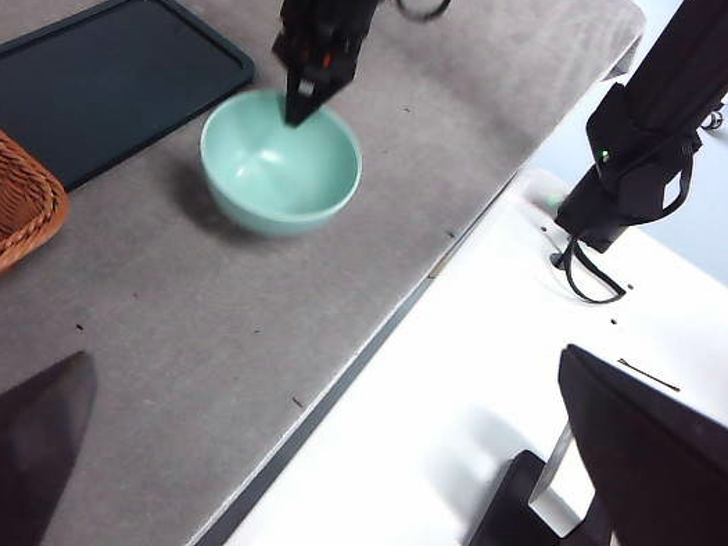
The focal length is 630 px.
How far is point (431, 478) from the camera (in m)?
0.436
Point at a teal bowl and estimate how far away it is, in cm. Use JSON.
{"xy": [280, 179], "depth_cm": 53.8}
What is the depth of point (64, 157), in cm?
51.7
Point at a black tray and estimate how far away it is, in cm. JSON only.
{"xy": [86, 89], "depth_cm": 56.8}
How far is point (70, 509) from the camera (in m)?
0.371
